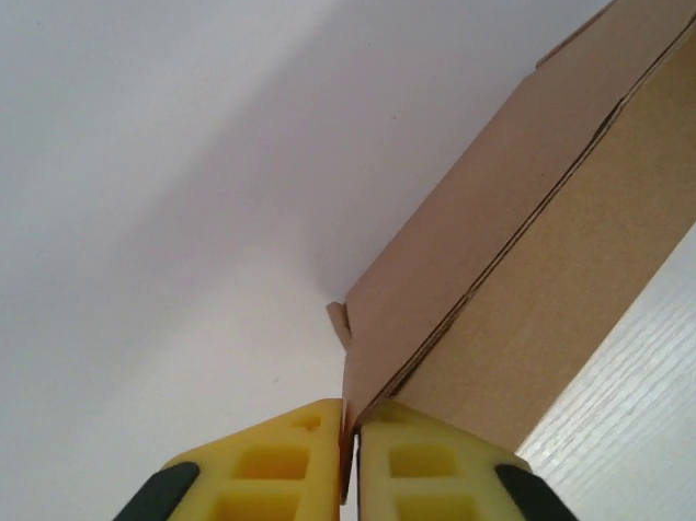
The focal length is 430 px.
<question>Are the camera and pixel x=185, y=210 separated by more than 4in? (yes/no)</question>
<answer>yes</answer>
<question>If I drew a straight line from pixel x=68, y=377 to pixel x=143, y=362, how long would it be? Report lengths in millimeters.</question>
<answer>42mm</answer>
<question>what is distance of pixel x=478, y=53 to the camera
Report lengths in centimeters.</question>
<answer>21.1cm.</answer>
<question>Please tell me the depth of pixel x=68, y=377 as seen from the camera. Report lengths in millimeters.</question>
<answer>It's about 225mm away.</answer>
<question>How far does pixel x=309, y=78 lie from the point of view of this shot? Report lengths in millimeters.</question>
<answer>I'd estimate 216mm.</answer>
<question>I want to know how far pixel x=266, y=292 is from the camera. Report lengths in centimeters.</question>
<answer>21.8cm, roughly.</answer>
